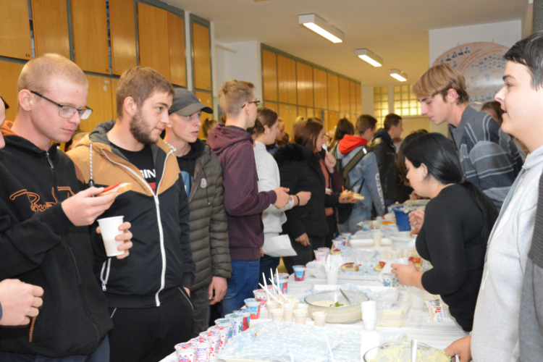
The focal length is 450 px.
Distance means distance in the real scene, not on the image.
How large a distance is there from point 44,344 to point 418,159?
1550mm

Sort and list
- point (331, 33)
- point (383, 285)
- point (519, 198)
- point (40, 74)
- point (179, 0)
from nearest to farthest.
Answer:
point (519, 198) < point (40, 74) < point (383, 285) < point (179, 0) < point (331, 33)

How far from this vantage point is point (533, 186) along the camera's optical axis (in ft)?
3.37

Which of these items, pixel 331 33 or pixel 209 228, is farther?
pixel 331 33

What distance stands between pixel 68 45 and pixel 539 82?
461 cm

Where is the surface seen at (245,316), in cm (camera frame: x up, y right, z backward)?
(-54, -10, -177)

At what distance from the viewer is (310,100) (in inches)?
434

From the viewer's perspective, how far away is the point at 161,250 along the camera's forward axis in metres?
2.02

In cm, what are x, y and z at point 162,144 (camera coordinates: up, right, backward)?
(18, -55, -225)

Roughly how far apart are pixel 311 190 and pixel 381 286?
64.1 inches

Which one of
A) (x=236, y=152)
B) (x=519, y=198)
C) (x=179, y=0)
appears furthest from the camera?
(x=179, y=0)

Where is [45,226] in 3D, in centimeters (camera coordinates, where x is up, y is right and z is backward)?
(-14, -68, -135)

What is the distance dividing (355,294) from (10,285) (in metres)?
1.39

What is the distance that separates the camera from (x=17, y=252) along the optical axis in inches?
52.8

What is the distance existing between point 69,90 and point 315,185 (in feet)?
8.31

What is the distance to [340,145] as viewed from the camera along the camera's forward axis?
5141 millimetres

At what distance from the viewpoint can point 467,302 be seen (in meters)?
1.74

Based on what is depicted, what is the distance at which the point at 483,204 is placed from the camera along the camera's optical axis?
67.5 inches

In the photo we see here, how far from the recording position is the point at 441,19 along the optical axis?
293 inches

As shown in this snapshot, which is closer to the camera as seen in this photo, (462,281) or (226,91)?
(462,281)

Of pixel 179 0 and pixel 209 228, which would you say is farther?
pixel 179 0

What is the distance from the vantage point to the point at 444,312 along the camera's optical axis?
1916 mm

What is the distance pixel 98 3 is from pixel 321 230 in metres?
3.52
